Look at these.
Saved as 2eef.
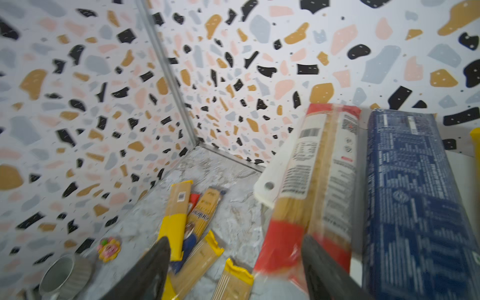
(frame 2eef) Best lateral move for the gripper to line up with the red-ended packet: right.
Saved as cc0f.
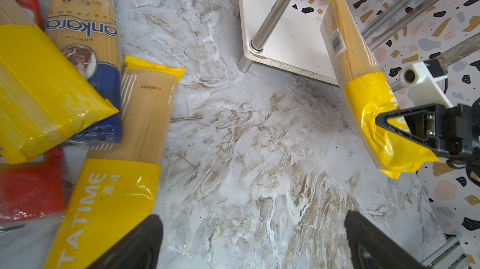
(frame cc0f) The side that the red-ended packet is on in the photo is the left.
